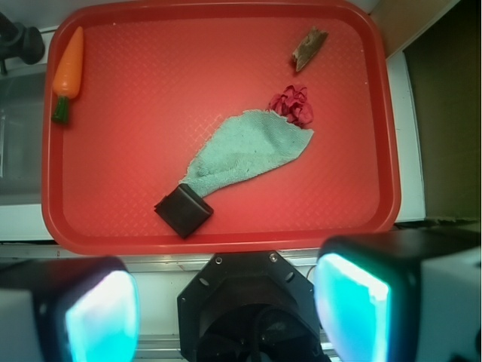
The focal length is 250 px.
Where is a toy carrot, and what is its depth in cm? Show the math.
Location: (67, 72)
Opposite edges: (56, 72), (81, 77)
Size in the image = √((81 - 56)² + (77 - 72)²) = 25 px
Real size ≈ 3.1 cm
Depth = focal length · real size / size in the image = 250 · 3.1 / 25 = 31.0 cm
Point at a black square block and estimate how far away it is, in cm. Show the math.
Location: (183, 210)
Opposite edges: (168, 194), (200, 226)
Size in the image = √((200 - 168)² + (226 - 194)²) = 45 px
Real size ≈ 5.0 cm
Depth = focal length · real size / size in the image = 250 · 5.0 / 45 = 27.8 cm
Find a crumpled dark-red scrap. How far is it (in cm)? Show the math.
Location: (294, 104)
Opposite edges: (278, 94), (312, 113)
Size in the image = √((312 - 278)² + (113 - 94)²) = 39 px
Real size ≈ 4.5 cm
Depth = focal length · real size / size in the image = 250 · 4.5 / 39 = 28.8 cm
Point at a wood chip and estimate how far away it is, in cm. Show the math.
Location: (309, 47)
Opposite edges: (299, 43), (314, 54)
Size in the image = √((314 - 299)² + (54 - 43)²) = 19 px
Real size ≈ 2.3 cm
Depth = focal length · real size / size in the image = 250 · 2.3 / 19 = 30.3 cm
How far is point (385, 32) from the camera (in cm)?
28.7
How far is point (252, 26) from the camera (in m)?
0.30
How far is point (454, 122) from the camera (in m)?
0.25
